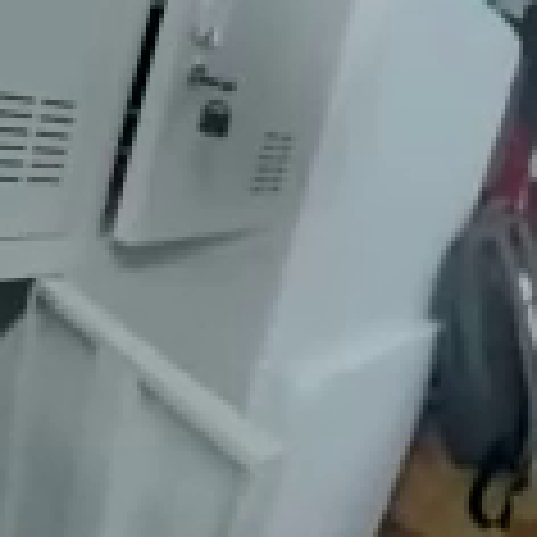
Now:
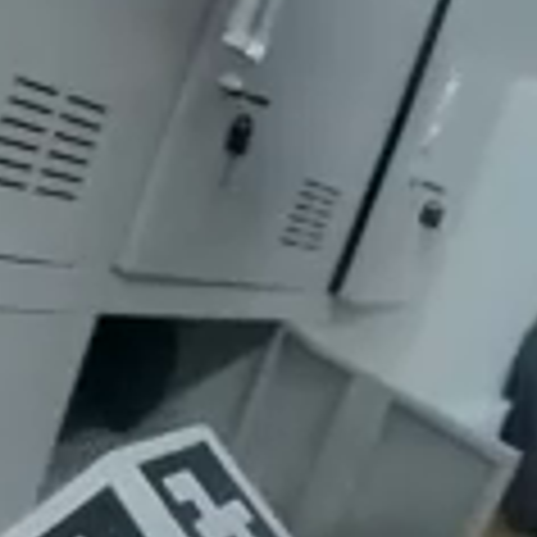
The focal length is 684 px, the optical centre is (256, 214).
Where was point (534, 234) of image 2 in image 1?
[435, 131]
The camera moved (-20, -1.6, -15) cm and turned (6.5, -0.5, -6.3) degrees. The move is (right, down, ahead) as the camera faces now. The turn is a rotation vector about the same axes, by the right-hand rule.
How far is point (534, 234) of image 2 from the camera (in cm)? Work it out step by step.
Same point in image 1: (435, 131)
Lens distortion: too large to triangulate
Depth by eye ~ 111.0 cm
